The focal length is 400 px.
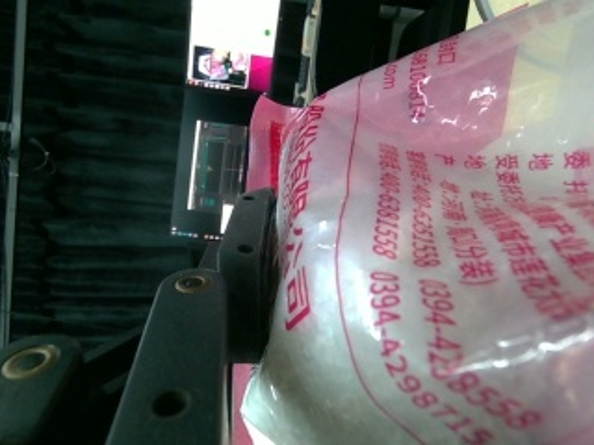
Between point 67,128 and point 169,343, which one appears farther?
point 67,128

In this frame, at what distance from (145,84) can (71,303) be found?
1405 millimetres

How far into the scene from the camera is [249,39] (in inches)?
74.29

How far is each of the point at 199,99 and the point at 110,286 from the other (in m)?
1.301

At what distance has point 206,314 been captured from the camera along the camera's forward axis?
0.070 metres

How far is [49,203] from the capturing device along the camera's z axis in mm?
2390

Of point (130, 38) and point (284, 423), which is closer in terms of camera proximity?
point (284, 423)

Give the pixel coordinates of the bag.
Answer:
(481, 241)

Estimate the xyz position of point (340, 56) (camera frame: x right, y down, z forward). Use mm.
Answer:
(136, -514, 1244)

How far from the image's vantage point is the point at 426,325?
6.8 centimetres

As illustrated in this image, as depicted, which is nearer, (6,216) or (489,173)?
(489,173)

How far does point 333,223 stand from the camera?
8.3 centimetres

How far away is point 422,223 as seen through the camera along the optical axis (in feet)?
0.275

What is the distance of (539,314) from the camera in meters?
0.066

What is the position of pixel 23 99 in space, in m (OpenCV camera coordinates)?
(-1.552, -0.701, 2.284)

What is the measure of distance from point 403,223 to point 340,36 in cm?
127.7

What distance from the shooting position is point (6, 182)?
236.6 cm
